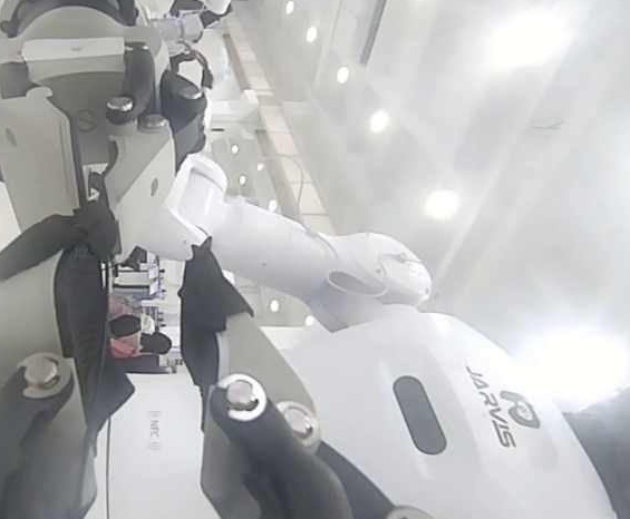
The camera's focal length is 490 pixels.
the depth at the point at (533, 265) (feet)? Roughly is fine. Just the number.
16
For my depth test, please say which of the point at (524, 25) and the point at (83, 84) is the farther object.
point at (524, 25)
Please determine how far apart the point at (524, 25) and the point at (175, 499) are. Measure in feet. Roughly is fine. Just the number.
16
